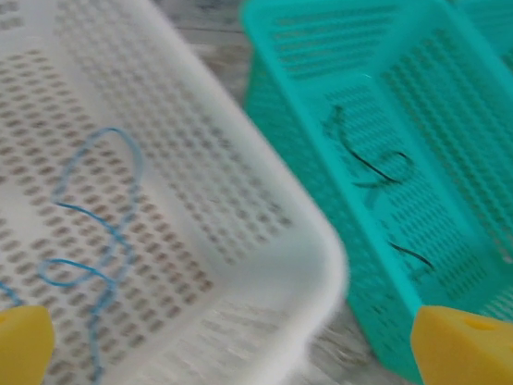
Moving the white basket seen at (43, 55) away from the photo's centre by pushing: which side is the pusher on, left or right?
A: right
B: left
A: right
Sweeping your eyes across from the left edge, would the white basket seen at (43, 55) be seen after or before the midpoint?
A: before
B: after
A: before
